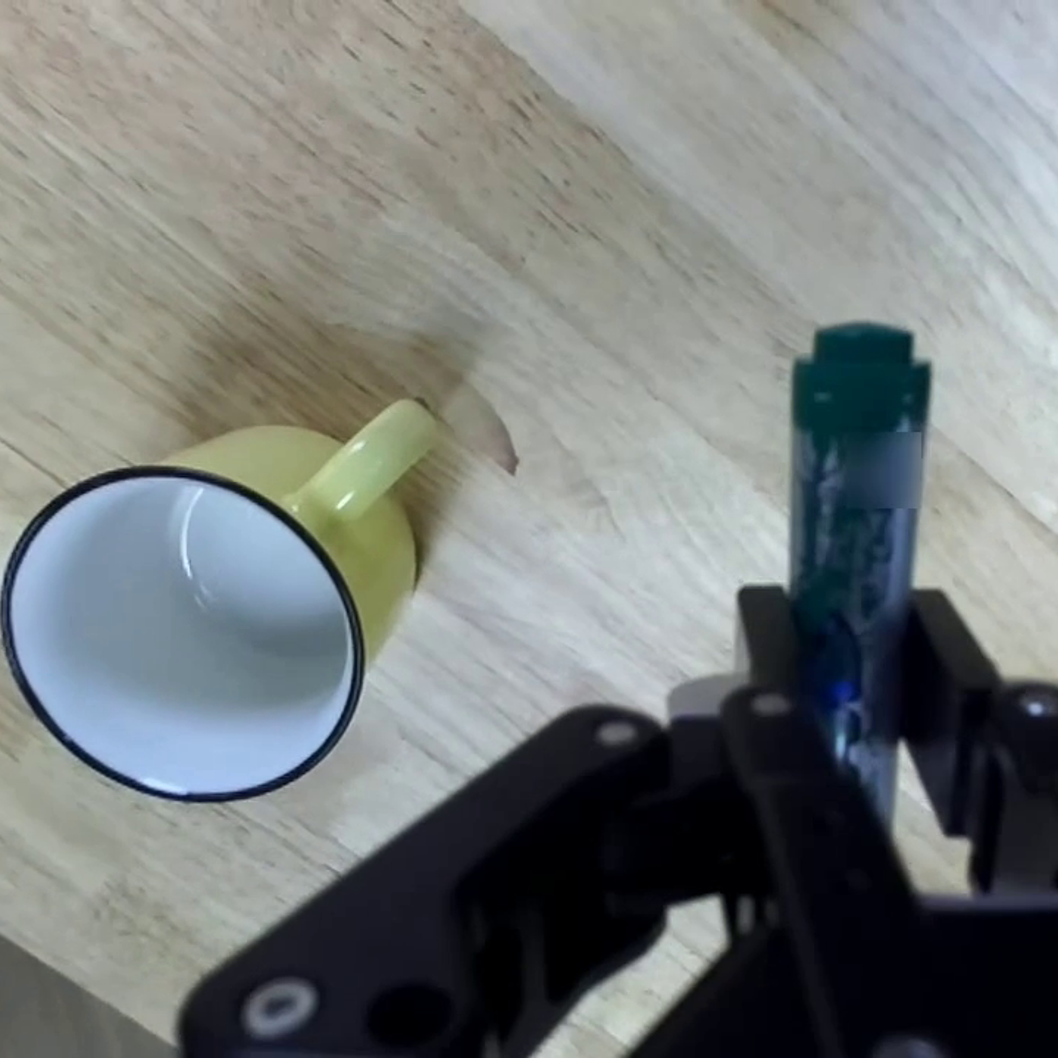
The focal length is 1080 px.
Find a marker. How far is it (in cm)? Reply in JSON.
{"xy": [861, 384], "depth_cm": 14.8}
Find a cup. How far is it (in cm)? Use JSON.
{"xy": [209, 582], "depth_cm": 36.0}
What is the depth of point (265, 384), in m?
0.351
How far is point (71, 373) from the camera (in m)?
0.352
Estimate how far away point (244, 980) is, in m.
0.085
